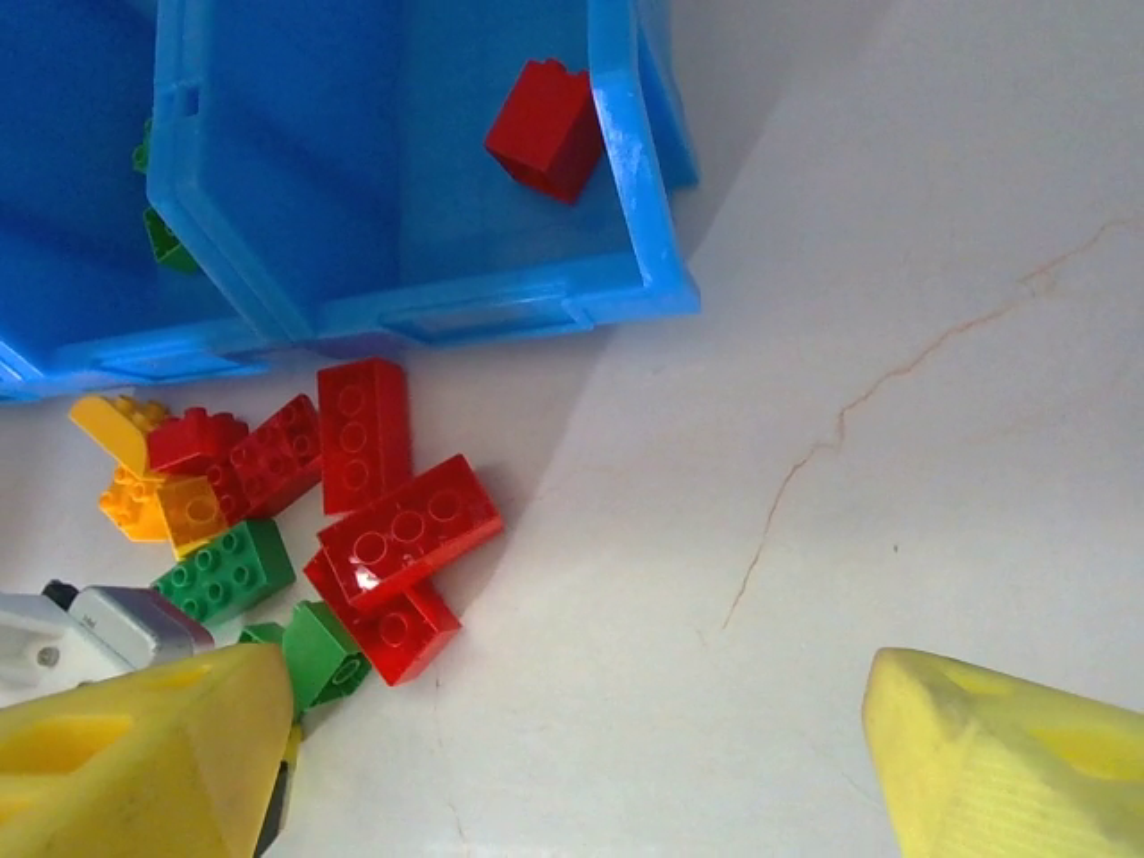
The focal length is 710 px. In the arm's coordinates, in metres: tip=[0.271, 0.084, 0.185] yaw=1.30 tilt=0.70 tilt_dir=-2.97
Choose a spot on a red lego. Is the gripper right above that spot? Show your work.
Red lego: pixel (546, 138)
Going straight down, the gripper lands at: (736, 593)
Gap right in the image ≈ -0.060 m
Gap up in the image ≈ 0.169 m
Image right, in the arm's axes = (cos(yaw), sin(yaw)) = (cos(1.30), sin(1.30)) = (0.267, 0.964)
Image up, in the arm's axes = (-sin(yaw), cos(yaw)) = (-0.964, 0.267)
Move = gap right × image right + gap up × image up = -0.060 × (0.267, 0.964) + 0.169 × (-0.964, 0.267) = (-0.179, -0.013) m
New position = tip + move = (0.271, 0.084) + (-0.179, -0.013) = (0.092, 0.071) m
Distance to move = √((-0.179)² + (-0.013)²) = 0.179 m
Lined up (within 0.02 m)? 0.179 ≥ 0.02, so no
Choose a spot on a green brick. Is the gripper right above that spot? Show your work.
Green brick: pixel (233, 572)
Going straight down, the gripper lands at: (736, 593)
Gap right in the image ≈ -0.211 m
Gap up in the image ≈ 0.003 m
Image right, in the arm's axes = (cos(yaw), sin(yaw)) = (cos(1.30), sin(1.30)) = (0.267, 0.964)
Image up, in the arm's axes = (-sin(yaw), cos(yaw)) = (-0.964, 0.267)
Move = gap right × image right + gap up × image up = -0.211 × (0.267, 0.964) + 0.003 × (-0.964, 0.267) = (-0.059, -0.203) m
New position = tip + move = (0.271, 0.084) + (-0.059, -0.203) = (0.212, -0.119) m
Distance to move = √((-0.059)² + (-0.203)²) = 0.211 m
Lined up (within 0.02 m)? 0.211 ≥ 0.02, so no
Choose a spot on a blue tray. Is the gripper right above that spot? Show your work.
Blue tray: pixel (324, 174)
Going straight down, the gripper lands at: (736, 593)
Gap right in the image ≈ -0.147 m
Gap up in the image ≈ 0.160 m
Image right, in the arm's axes = (cos(yaw), sin(yaw)) = (cos(1.30), sin(1.30)) = (0.267, 0.964)
Image up, in the arm's axes = (-sin(yaw), cos(yaw)) = (-0.964, 0.267)
Move = gap right × image right + gap up × image up = -0.147 × (0.267, 0.964) + 0.160 × (-0.964, 0.267) = (-0.193, -0.099) m
New position = tip + move = (0.271, 0.084) + (-0.193, -0.099) = (0.078, -0.015) m
Distance to move = √((-0.193)² + (-0.099)²) = 0.217 m
Lined up (within 0.02 m)? 0.217 ≥ 0.02, so no
